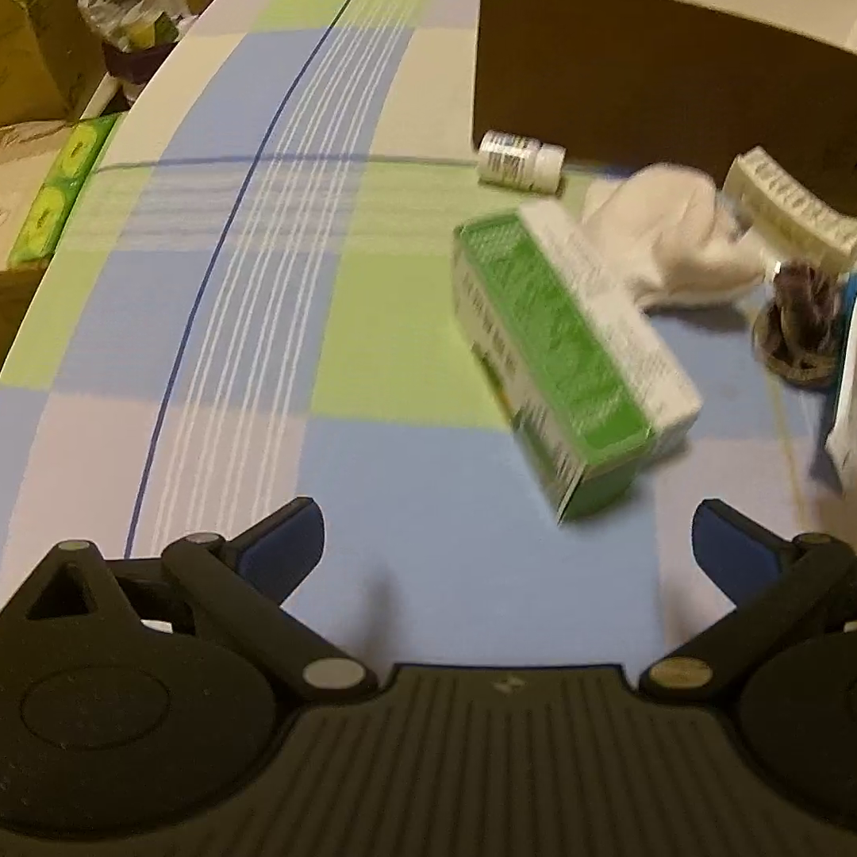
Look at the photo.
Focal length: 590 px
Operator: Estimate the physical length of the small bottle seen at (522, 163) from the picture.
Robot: 0.047 m
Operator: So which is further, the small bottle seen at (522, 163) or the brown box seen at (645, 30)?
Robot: The small bottle
